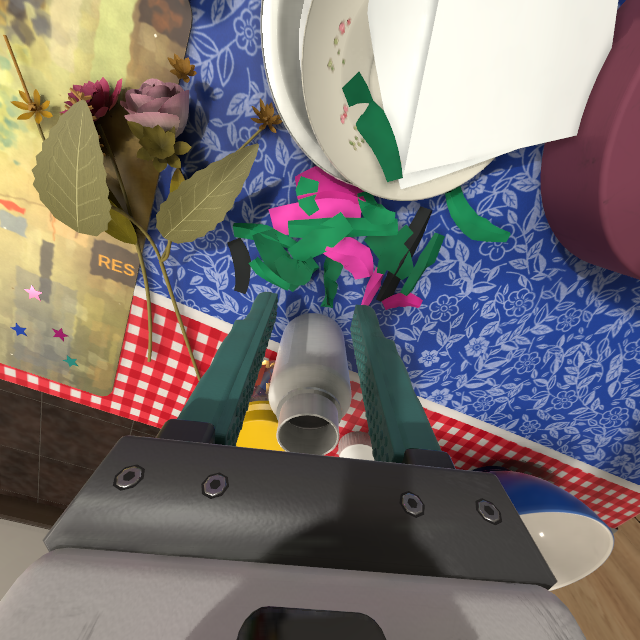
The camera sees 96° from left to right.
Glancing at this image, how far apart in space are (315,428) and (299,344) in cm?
5.3

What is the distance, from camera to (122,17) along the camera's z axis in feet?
0.483

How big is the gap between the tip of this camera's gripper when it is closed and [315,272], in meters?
0.051

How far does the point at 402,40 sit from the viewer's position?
0.142 m

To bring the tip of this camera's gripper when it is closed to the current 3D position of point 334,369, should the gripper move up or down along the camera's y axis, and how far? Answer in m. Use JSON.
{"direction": "down", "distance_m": 0.033}

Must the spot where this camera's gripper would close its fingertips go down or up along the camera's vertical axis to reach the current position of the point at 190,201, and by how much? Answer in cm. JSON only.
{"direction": "up", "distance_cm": 5.8}

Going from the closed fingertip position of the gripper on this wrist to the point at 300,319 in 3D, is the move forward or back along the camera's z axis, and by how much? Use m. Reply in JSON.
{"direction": "forward", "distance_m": 0.047}

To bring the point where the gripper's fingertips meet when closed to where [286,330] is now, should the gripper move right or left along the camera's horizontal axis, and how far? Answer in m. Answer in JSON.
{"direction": "left", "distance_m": 0.022}

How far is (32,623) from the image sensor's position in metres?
0.034

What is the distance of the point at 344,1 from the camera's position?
13.1 centimetres

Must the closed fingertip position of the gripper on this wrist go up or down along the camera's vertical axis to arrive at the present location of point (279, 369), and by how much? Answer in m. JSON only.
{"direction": "down", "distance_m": 0.034}

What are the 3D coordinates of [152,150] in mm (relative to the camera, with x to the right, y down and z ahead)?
(-87, -88, 148)

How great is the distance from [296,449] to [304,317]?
0.094 meters

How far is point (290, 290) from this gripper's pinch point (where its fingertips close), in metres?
0.052

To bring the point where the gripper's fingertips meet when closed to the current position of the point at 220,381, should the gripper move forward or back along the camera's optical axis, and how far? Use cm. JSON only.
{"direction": "back", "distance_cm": 7.8}

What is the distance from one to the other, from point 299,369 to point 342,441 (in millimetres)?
154

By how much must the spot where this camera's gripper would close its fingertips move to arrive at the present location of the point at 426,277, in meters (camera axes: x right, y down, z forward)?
(0.081, -0.026, 0.043)

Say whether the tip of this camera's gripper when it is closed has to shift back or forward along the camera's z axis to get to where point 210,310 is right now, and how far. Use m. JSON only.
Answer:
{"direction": "forward", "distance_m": 0.056}

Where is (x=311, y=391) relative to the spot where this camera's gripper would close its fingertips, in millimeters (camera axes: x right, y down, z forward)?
(-2, 43, -15)

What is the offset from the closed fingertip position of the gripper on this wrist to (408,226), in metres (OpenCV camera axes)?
(0.063, -0.059, 0.026)
